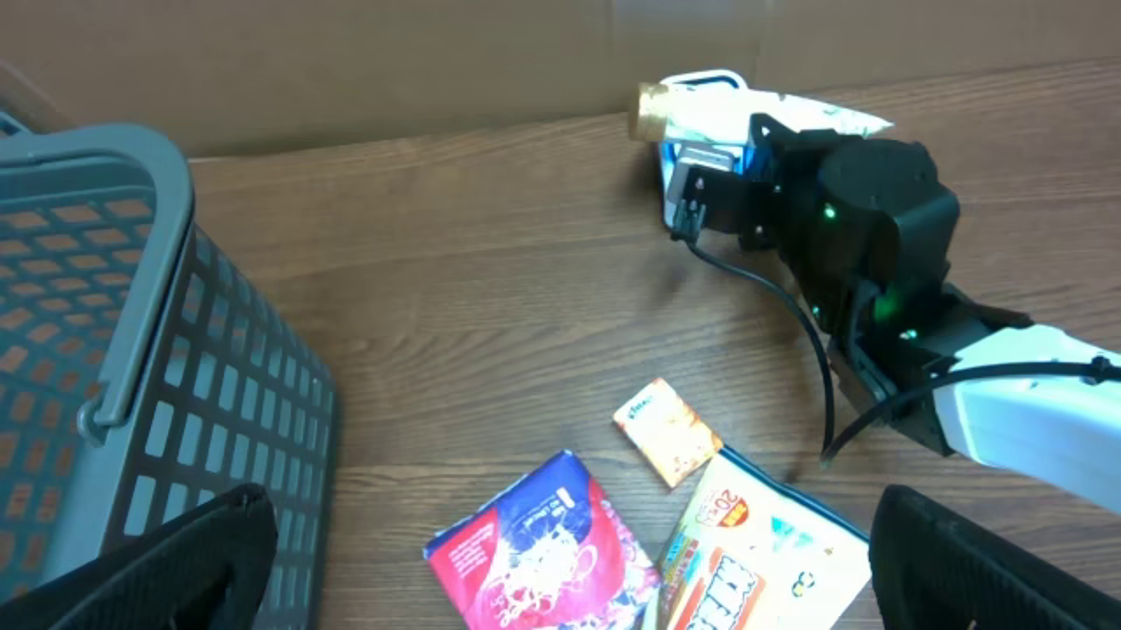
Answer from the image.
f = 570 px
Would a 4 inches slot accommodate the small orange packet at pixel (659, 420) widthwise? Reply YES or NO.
YES
